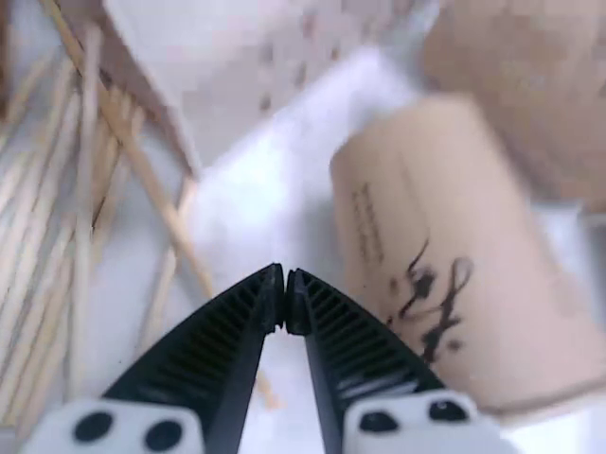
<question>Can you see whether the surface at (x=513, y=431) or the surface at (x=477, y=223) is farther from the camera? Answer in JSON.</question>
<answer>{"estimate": "surface at (x=513, y=431)"}</answer>
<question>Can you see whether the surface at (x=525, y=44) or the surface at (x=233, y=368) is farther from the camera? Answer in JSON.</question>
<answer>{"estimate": "surface at (x=525, y=44)"}</answer>
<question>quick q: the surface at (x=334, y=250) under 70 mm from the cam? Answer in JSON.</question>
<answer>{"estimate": false}</answer>
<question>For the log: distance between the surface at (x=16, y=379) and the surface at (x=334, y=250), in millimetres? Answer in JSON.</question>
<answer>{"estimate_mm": 125}</answer>
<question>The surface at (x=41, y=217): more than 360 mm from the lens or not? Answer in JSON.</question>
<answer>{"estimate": false}</answer>
